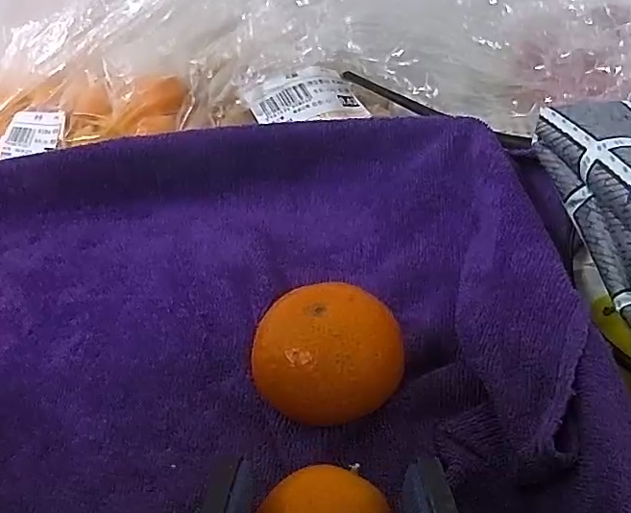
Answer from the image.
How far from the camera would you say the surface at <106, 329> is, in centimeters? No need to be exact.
Roughly 20 centimeters.
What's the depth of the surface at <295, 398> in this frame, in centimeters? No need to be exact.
Roughly 15 centimeters.
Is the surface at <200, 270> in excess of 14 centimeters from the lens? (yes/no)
yes
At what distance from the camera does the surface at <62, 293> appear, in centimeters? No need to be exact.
Around 23 centimeters.
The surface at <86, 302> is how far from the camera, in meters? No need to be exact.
Roughly 0.22 meters.
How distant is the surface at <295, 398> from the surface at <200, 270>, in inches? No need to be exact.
About 4 inches, straight-line.
